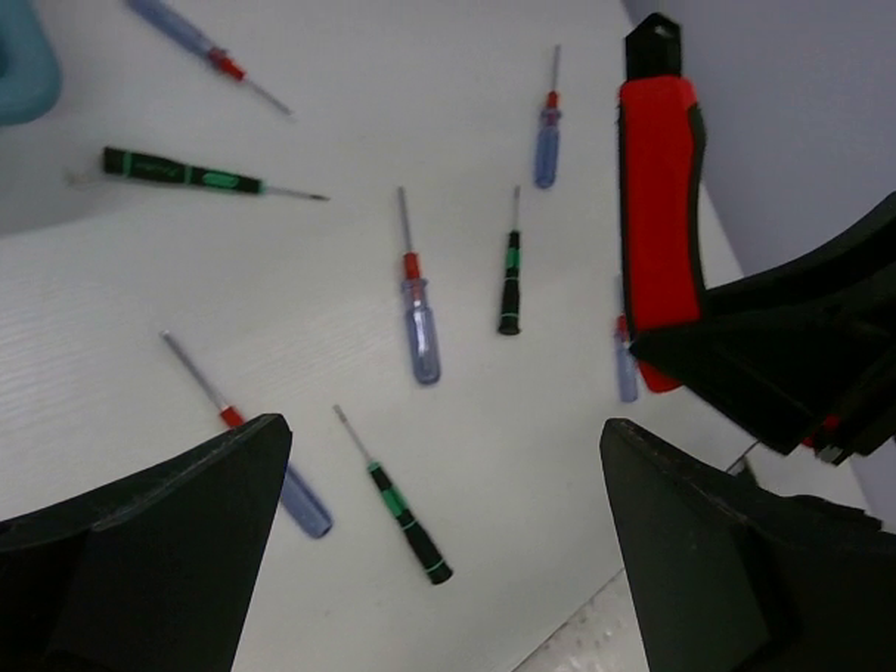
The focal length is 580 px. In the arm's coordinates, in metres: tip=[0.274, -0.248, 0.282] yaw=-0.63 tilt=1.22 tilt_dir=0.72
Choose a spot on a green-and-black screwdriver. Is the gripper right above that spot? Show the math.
Green-and-black screwdriver: pixel (431, 560)
Spot straight below the gripper: (242, 483)
Offset right in the image ≈ 0.131 m
Offset up in the image ≈ -0.049 m
Image right, in the arm's axes = (cos(yaw), sin(yaw)) = (cos(-0.63), sin(-0.63)) = (0.808, -0.589)
Image up, in the arm's axes = (-sin(yaw), cos(yaw)) = (0.589, 0.808)
Move = offset right × image right + offset up × image up = 0.131 × (0.808, -0.589) + (-0.049) × (0.589, 0.808) = (0.077, -0.117) m
Goal = tip + move = (0.274, -0.248) + (0.077, -0.117) = (0.351, -0.365) m
Distance to move = √(0.077² + (-0.117)²) = 0.140 m
Lined up (within 0.02 m)? 0.140 ≥ 0.02, so no
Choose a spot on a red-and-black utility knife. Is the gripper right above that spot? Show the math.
Red-and-black utility knife: pixel (660, 118)
Spot straight below the gripper: (242, 483)
Offset right in the image ≈ 0.076 m
Offset up in the image ≈ 0.115 m
Image right, in the arm's axes = (cos(yaw), sin(yaw)) = (cos(-0.63), sin(-0.63)) = (0.808, -0.589)
Image up, in the arm's axes = (-sin(yaw), cos(yaw)) = (0.589, 0.808)
Move = offset right × image right + offset up × image up = 0.076 × (0.808, -0.589) + 0.115 × (0.589, 0.808) = (0.129, 0.048) m
Goal = tip + move = (0.274, -0.248) + (0.129, 0.048) = (0.403, -0.200) m
Distance to move = √(0.129² + 0.048²) = 0.138 m
Lined up (within 0.02 m)? 0.138 ≥ 0.02, so no
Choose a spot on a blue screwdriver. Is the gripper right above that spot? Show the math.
Blue screwdriver: pixel (421, 328)
Spot straight below the gripper: (242, 483)
Offset right in the image ≈ 0.114 m
Offset up in the image ≈ 0.119 m
Image right, in the arm's axes = (cos(yaw), sin(yaw)) = (cos(-0.63), sin(-0.63)) = (0.808, -0.589)
Image up, in the arm's axes = (-sin(yaw), cos(yaw)) = (0.589, 0.808)
Move = offset right × image right + offset up × image up = 0.114 × (0.808, -0.589) + 0.119 × (0.589, 0.808) = (0.162, 0.029) m
Goal = tip + move = (0.274, -0.248) + (0.162, 0.029) = (0.436, -0.219) m
Distance to move = √(0.162² + 0.029²) = 0.165 m
Lined up (within 0.02 m)? 0.165 ≥ 0.02, so no
